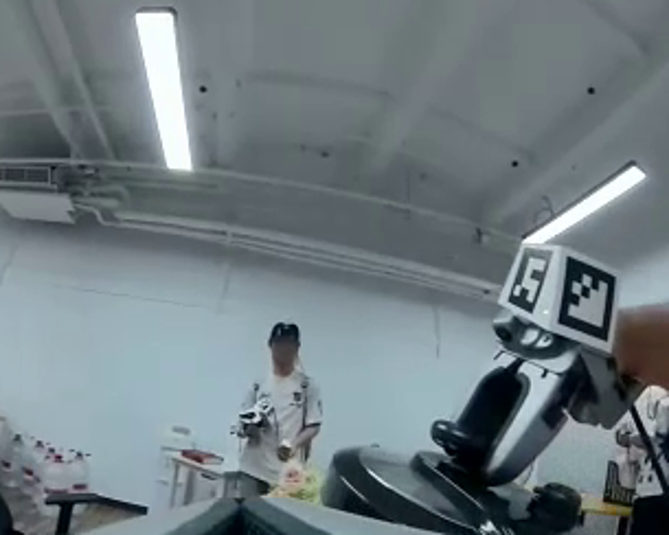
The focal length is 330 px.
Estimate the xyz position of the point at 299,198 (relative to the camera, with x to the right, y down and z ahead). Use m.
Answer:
(-0.379, -0.793, 3.836)

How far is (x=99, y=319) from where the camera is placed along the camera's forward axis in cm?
274.7

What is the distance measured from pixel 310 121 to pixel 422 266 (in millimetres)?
1785

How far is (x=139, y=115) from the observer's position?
9.070 feet

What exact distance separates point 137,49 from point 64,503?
316.6 cm

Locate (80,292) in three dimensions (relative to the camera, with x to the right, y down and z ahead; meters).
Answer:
(-2.622, 0.170, 2.791)

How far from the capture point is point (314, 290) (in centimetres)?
364.6

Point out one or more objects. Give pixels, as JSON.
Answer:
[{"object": "lid", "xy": [420, 492]}]

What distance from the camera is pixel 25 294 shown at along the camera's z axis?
256.2 cm

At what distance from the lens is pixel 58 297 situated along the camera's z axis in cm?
268.6

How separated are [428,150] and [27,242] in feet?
14.959

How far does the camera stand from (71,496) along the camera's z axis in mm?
886

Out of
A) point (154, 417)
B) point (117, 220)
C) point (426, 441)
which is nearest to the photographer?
point (154, 417)

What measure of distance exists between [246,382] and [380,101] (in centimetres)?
289.3

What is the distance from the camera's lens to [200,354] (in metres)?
2.943

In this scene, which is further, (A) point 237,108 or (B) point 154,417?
(A) point 237,108

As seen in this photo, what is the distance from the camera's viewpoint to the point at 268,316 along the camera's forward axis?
3.341 meters

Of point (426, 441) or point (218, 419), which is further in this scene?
point (426, 441)
